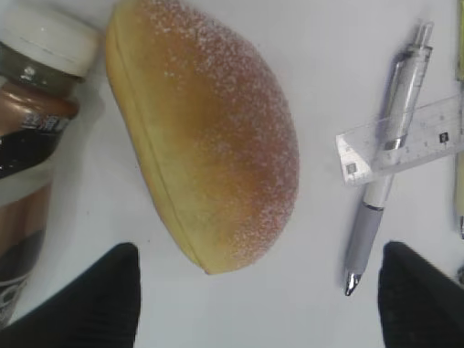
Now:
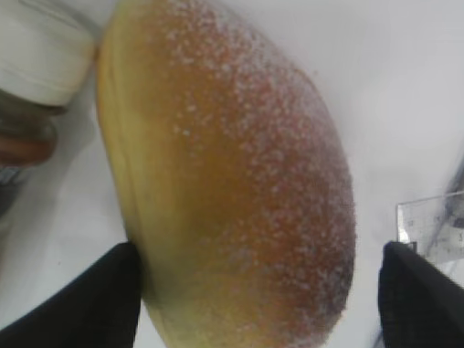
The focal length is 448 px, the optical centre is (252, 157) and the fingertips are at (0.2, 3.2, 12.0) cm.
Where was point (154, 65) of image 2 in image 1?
[145, 36]
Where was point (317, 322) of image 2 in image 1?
[278, 192]
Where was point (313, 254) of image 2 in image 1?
[265, 141]
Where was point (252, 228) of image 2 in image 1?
[223, 128]
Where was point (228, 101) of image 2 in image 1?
[196, 50]
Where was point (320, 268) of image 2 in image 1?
[272, 151]
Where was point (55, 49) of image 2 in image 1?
[75, 36]
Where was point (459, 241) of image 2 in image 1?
[389, 160]
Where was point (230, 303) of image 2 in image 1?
[218, 186]
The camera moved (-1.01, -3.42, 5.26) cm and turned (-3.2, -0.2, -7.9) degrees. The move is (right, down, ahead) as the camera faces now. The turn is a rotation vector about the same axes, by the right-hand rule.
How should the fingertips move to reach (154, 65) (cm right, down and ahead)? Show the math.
Match in image 1: (145, 36)
Lens distortion: small
Without the rotation = (145, 36) rotated by (3.2, 0.2, 7.9) degrees = (164, -5)
Shift in y = -5 - 65 = -70 px
Pixels from centre = -5 - 157 = -162 px
Depth = (focal length * move down - pixels from centre * move ahead) / shift = (448 * (-3.42) - (-162) * 5.26) / (-70) = (-1532.16 - (-852.12)) / (-70) = -680.04 / (-70) = 9.7 cm
Right of the camera = (x - centre x) * depth / focal length = (154 - 252) * 9.7 / 448 = -2.1 cm
Down from the camera = (y - centre y) * depth / focal length = (65 - 157) * 9.7 / 448 = -2.0 cm
Offset = (right, down, depth) - fingertips = (-2.1, -2.0, 9.7) - (0.2, 3.2, 12.0) = (-2.3, -5.2, -2.3) cm
Between the fingers? no
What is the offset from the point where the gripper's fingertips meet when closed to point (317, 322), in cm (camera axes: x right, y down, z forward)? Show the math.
Match in image 1: (278, 192)
Lens distortion: small
Without the rotation = (278, 192) rotated by (3.2, 0.2, 7.9) degrees = (276, 170)
Shift in y = 170 - 322 = -152 px
Pixels from centre = 170 - 157 = 13 px
Depth = (focal length * move down - pixels from centre * move ahead) / shift = (448 * (-3.42) - 13 * 5.26) / (-152) = (-1532.16 - 68.38) / (-152) = -1600.54 / (-152) = 10.5 cm
Right of the camera = (x - centre x) * depth / focal length = (317 - 252) * 10.5 / 448 = 1.5 cm
Down from the camera = (y - centre y) * depth / focal length = (322 - 157) * 10.5 / 448 = 3.9 cm
Offset = (right, down, depth) - fingertips = (1.5, 3.9, 10.5) - (0.2, 3.2, 12.0) = (1.3, 0.7, -1.5) cm
Between the fingers? yes
